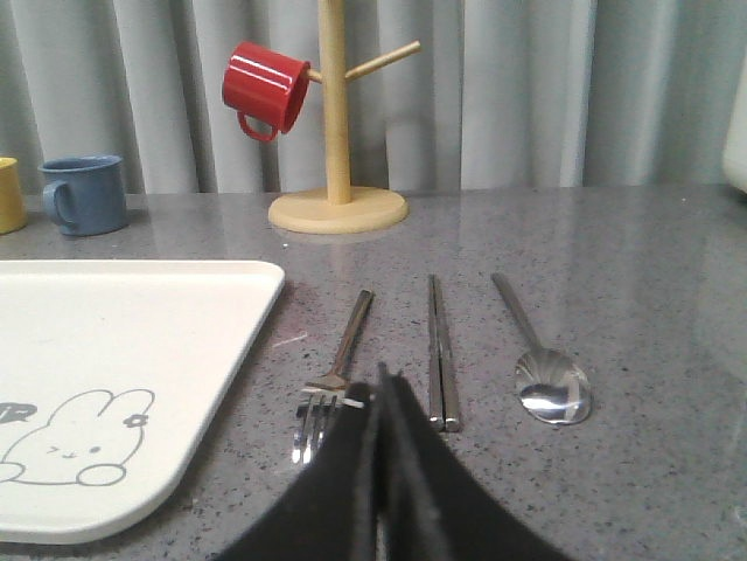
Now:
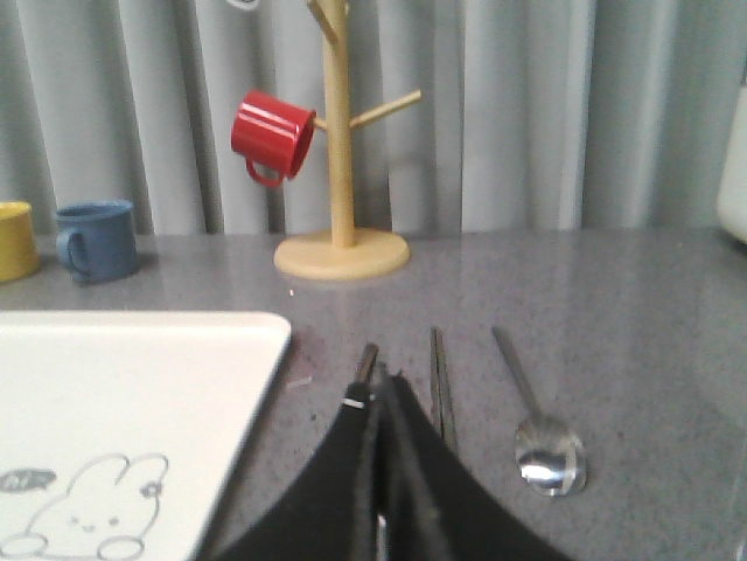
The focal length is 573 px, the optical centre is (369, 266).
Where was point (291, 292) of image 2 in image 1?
[284, 245]
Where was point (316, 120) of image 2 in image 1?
[311, 72]
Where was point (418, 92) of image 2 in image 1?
[417, 43]
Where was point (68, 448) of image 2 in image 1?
[50, 383]
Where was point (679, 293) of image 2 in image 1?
[684, 244]
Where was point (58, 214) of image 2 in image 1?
[45, 167]
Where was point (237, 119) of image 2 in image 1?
[228, 70]
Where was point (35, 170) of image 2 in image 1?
[22, 127]
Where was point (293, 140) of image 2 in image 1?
[287, 91]
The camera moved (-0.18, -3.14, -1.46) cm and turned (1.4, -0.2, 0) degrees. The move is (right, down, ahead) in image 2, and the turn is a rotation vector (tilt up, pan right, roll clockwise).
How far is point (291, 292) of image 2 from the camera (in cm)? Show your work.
Match in image 1: (284, 245)
Lens distortion: small
Corrected for the turn = (284, 245) rotated by (-1.4, 0.2, 0) degrees = (286, 259)
Disparity in y = 259 - 292 = -33 px
Pixels from centre = 259 - 266 = -7 px
Depth = (focal length * move down - pixels from centre * move ahead) / disparity = (573 * (-3.14) - (-7) * (-1.46)) / (-33) = (-1799.22 - 10.22) / (-33) = -1809.44 / (-33) = 54.8 cm
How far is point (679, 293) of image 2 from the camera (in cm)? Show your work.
Match in image 1: (684, 244)
Lens distortion: small
Corrected for the turn = (684, 244) rotated by (-1.4, 0.2, 0) degrees = (686, 258)
Disparity in y = 258 - 293 = -35 px
Pixels from centre = 258 - 266 = -8 px
Depth = (focal length * move down - pixels from centre * move ahead) / disparity = (573 * (-3.14) - (-8) * (-1.46)) / (-35) = (-1799.22 - 11.68) / (-35) = -1810.9 / (-35) = 51.7 cm
